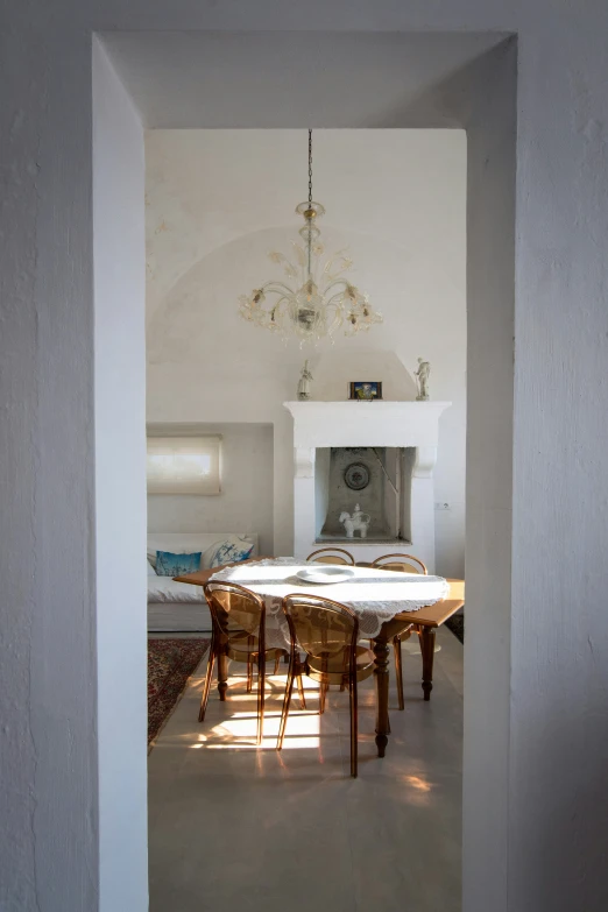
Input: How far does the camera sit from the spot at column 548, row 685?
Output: 1.45 m
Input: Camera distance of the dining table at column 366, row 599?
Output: 3.17 m
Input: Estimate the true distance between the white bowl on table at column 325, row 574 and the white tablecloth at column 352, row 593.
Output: 0.32 m
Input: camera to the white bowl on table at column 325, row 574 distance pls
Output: 3.57 m
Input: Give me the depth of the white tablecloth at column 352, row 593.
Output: 3.28 m
